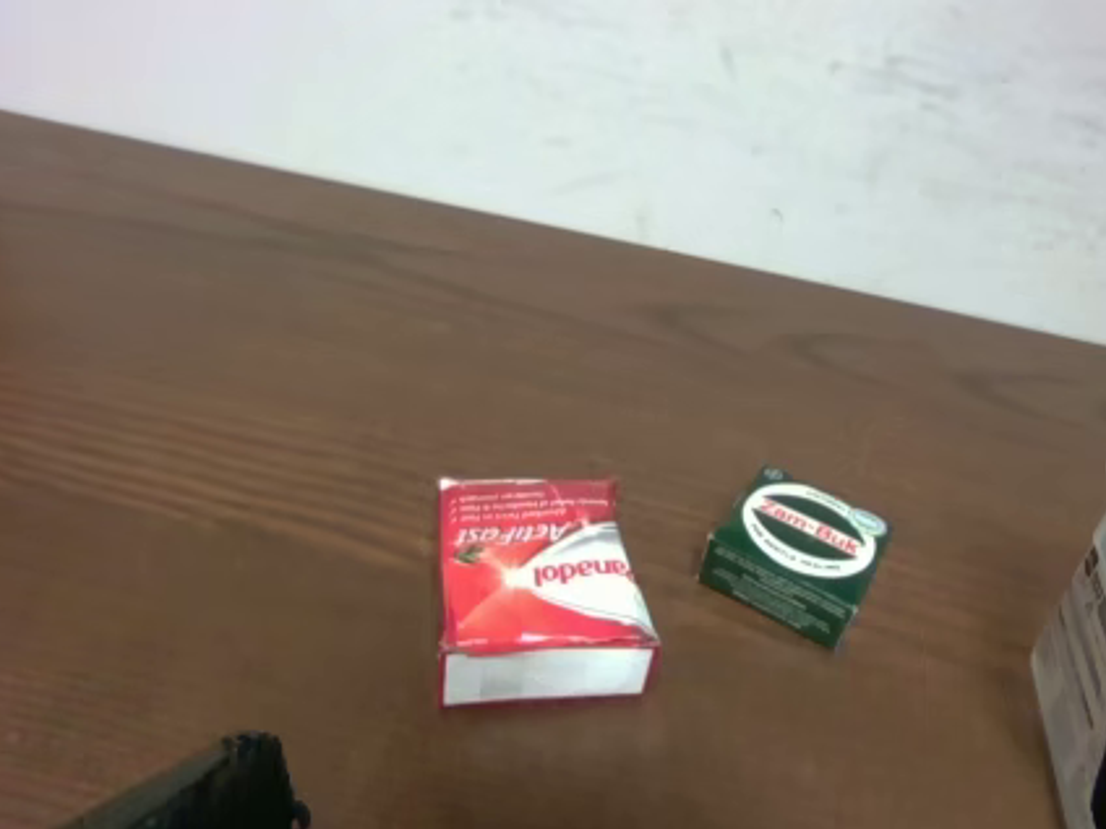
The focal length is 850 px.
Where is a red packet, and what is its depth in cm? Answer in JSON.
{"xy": [549, 634], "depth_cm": 26.7}
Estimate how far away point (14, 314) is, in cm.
40.6
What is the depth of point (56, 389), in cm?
36.8
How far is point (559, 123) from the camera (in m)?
0.556
